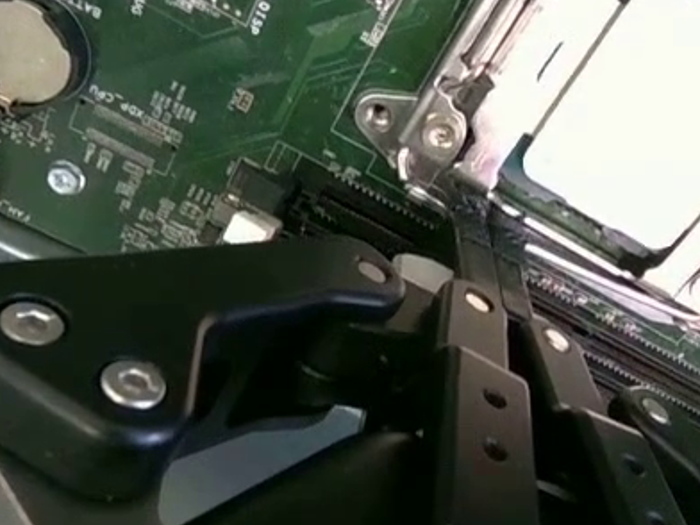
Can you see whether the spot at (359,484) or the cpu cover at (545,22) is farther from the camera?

cpu cover at (545,22)

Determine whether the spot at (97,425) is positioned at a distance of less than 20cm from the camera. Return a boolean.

True

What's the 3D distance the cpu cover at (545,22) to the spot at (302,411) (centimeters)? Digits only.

8.1

